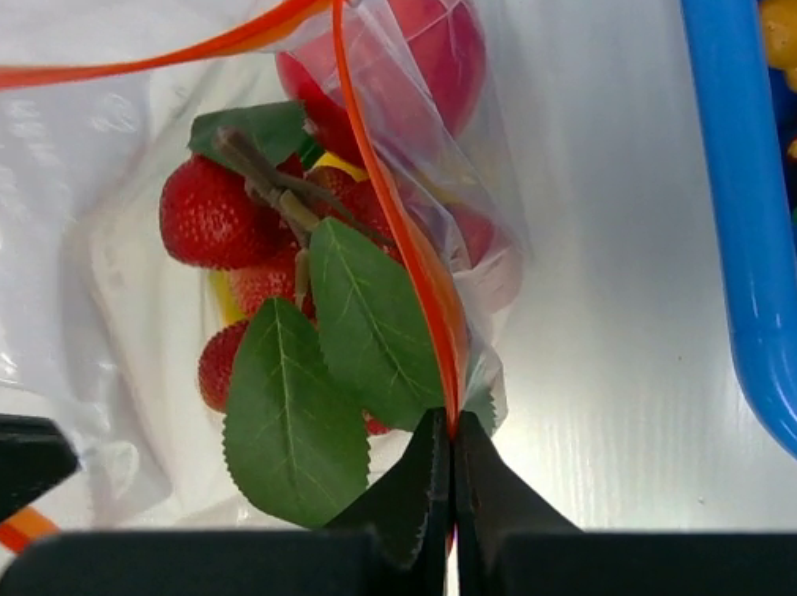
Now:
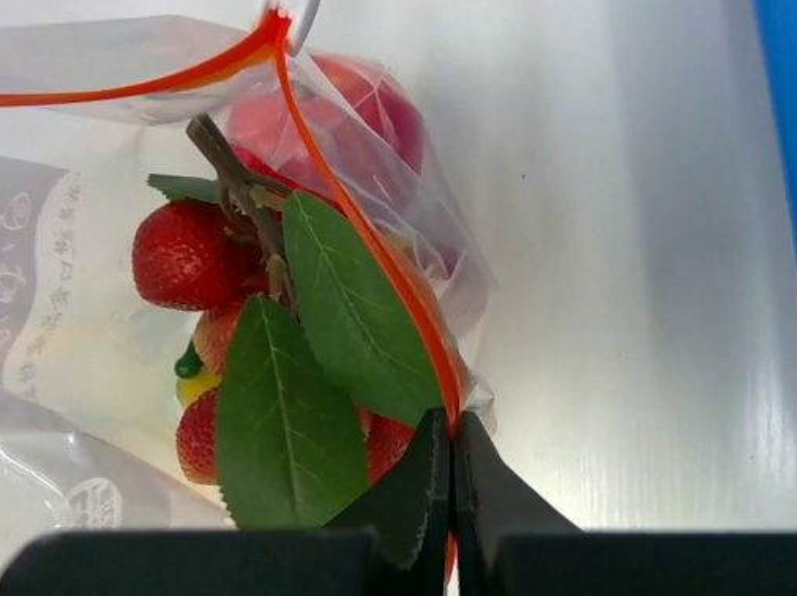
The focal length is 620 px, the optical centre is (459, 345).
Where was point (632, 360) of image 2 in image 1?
[556, 264]
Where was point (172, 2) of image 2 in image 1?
out of view
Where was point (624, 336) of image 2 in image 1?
[547, 240]
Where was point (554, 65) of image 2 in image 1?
out of view
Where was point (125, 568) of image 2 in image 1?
on the gripper
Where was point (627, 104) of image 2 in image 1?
out of view
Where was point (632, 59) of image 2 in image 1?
out of view
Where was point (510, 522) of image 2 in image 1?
on the gripper
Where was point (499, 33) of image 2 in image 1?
out of view
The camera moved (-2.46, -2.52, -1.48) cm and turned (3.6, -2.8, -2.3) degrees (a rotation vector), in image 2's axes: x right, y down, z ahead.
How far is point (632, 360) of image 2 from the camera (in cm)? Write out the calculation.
Match in image 1: (556, 264)
Lens distortion: small
Corrected for the turn = (556, 264) rotated by (-3.6, 2.8, 2.3) degrees = (589, 307)
Disparity in y = 307 - 360 = -53 px
Pixels from centre = 307 - 345 = -38 px
Depth = (focal length · move down - pixels from centre · move ahead) / disparity = (620 · (-2.52) - (-38) · (-1.48)) / (-53) = (-1562.4 - 56.24) / (-53) = -1618.64 / (-53) = 30.5 cm
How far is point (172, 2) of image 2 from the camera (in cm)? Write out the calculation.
Match in image 1: out of view, so can't triangulate
Depth by eye ≈ 43.9 cm
